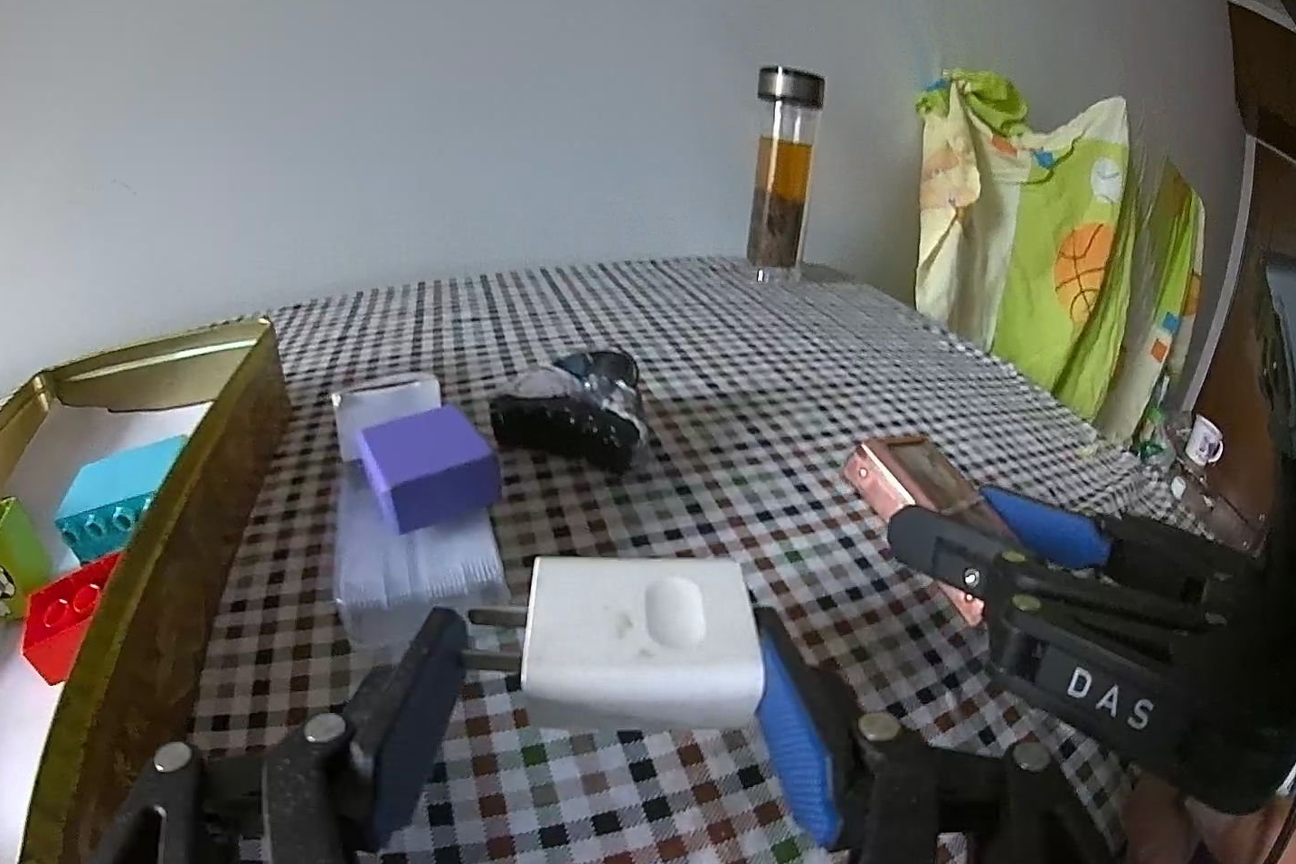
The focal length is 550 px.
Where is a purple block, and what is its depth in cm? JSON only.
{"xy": [429, 465], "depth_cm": 16.0}
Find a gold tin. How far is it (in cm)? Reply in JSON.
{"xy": [177, 595], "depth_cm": 13.2}
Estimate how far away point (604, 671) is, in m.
0.099
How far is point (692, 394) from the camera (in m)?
0.295
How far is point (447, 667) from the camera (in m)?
0.102
